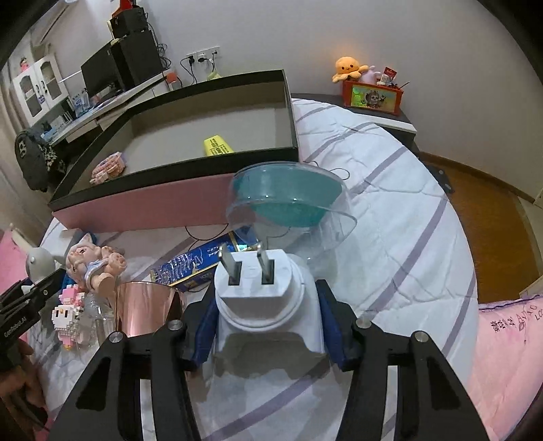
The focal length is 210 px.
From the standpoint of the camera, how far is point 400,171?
0.546 ft

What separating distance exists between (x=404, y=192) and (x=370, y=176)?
0.112 ft

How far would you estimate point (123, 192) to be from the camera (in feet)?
0.426

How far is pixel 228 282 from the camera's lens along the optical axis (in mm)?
87

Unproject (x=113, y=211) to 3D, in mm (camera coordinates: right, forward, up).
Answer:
(-135, 148, 19)

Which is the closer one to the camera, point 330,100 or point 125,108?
point 125,108

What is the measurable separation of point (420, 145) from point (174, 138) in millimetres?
1611

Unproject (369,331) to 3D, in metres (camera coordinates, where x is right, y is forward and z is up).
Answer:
(0.040, 0.068, -0.038)

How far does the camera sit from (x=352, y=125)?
0.219 m

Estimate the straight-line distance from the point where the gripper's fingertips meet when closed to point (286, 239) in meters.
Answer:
0.037

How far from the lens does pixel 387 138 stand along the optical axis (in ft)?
0.661

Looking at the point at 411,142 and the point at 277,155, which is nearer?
the point at 277,155

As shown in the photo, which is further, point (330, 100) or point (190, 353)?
point (330, 100)

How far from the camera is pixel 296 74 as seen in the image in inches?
39.14

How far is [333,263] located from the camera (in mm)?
127

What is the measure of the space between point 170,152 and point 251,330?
240mm

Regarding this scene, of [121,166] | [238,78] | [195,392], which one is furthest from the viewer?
[238,78]

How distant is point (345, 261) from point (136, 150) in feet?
1.050

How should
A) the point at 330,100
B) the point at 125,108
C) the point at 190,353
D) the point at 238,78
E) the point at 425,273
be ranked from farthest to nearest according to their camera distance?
1. the point at 330,100
2. the point at 125,108
3. the point at 238,78
4. the point at 425,273
5. the point at 190,353

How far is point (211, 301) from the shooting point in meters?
0.090

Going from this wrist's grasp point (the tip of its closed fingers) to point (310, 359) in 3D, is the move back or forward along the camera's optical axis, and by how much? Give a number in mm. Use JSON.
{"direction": "back", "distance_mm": 34}

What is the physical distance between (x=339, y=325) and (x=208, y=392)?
0.273 ft

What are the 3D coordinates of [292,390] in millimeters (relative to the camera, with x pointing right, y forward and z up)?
(13, 86, -83)

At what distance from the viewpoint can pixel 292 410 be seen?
0.079 m

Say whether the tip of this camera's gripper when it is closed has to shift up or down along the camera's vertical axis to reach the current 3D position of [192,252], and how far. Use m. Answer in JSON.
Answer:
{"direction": "up", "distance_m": 0.023}

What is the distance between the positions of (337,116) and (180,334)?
283mm

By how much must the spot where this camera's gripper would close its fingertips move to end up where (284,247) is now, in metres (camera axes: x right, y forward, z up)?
(0.011, 0.010, 0.027)
